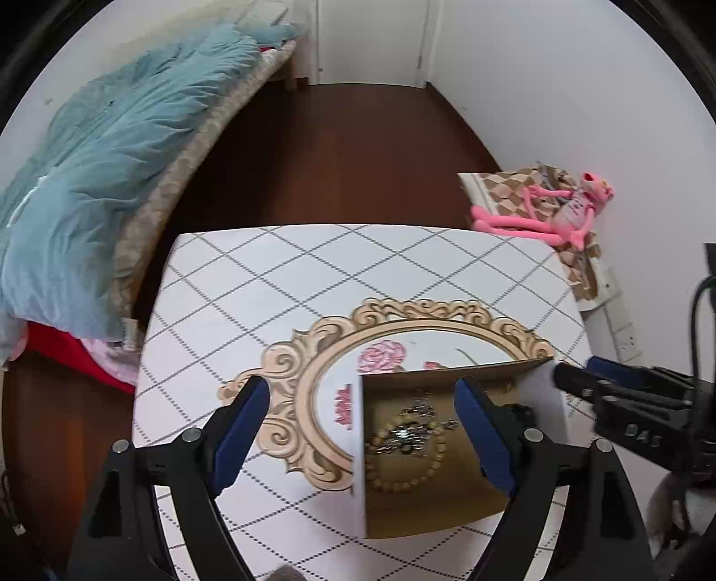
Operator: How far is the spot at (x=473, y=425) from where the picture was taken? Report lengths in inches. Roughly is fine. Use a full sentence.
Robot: In this image, the depth of the spot at (x=473, y=425) is roughly 4 inches.
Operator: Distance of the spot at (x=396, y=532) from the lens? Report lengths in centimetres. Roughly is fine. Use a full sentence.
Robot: The distance between the lens and the spot at (x=396, y=532) is 14 centimetres.
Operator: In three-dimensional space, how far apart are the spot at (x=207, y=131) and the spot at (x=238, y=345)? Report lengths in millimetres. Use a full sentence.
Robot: The distance separating the spot at (x=207, y=131) and the spot at (x=238, y=345) is roughly 604 millimetres.
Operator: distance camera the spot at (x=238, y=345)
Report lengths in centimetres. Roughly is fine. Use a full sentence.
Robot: The spot at (x=238, y=345) appears at a camera distance of 26 centimetres.
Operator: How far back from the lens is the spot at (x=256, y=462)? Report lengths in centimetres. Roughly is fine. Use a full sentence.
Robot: The depth of the spot at (x=256, y=462) is 21 centimetres.
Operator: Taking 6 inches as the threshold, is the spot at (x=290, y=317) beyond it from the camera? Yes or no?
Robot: Yes.
